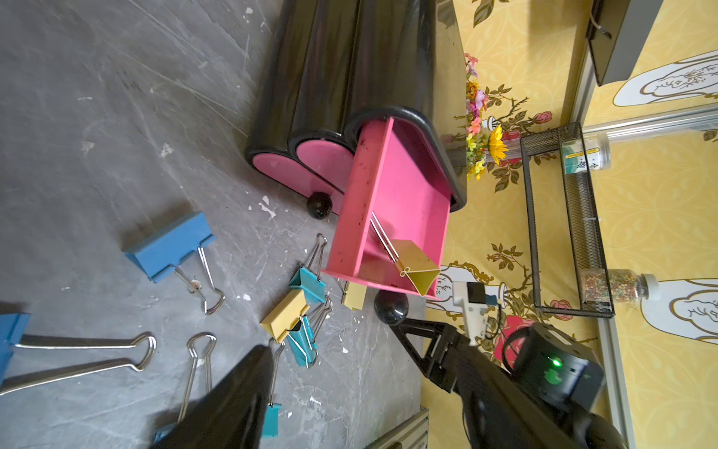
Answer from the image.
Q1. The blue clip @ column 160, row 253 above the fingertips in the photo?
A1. Yes.

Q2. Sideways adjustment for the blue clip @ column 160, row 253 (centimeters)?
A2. For the blue clip @ column 160, row 253: 14.0 cm to the left.

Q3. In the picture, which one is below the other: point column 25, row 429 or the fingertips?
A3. In the picture, point column 25, row 429 is below the fingertips.

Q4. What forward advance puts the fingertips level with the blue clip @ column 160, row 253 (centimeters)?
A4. Roughly 8.4 cm ahead of the tips.

